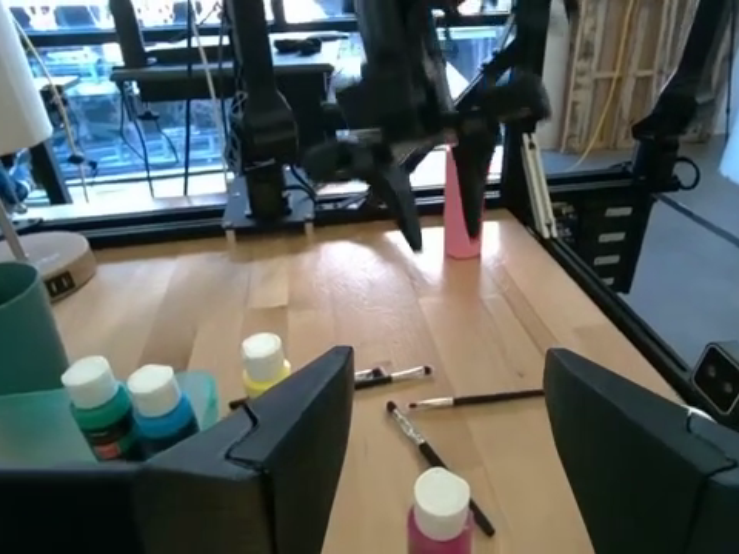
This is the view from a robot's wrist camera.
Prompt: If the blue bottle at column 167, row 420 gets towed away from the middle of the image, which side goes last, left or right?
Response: Right

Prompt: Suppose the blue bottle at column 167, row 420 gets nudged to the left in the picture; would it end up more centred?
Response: No

